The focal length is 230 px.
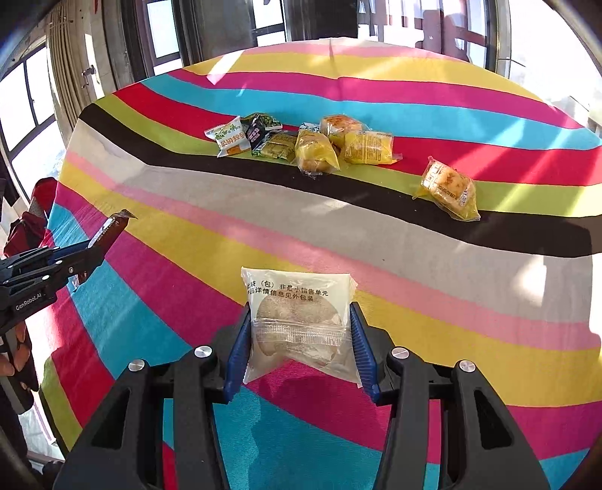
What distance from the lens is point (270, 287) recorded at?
0.110 m

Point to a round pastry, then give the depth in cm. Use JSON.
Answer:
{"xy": [299, 320], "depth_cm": 10.3}

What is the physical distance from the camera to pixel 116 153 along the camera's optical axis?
31.2 centimetres

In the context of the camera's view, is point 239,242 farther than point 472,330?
Yes

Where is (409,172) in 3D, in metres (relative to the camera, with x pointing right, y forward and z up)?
(0.124, 0.239, 0.091)

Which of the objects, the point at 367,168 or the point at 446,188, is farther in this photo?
the point at 367,168

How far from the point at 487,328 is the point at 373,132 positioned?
0.232 meters

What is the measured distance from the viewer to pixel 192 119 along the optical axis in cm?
36.4

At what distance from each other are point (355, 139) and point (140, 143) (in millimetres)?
396

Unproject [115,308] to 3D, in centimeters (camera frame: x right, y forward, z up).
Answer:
(-16.1, 14.7, -4.9)

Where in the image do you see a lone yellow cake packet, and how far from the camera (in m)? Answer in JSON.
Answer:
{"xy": [447, 189], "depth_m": 0.175}

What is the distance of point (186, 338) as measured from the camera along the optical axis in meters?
0.131

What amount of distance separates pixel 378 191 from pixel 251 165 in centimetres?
16.0

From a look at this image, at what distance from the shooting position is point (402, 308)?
0.136 metres

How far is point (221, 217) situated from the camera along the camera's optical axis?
0.209 m

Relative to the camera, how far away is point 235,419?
0.322 ft

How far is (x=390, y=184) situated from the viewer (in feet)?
0.746

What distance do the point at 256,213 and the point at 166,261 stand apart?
0.092 metres

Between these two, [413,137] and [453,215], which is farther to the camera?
[413,137]
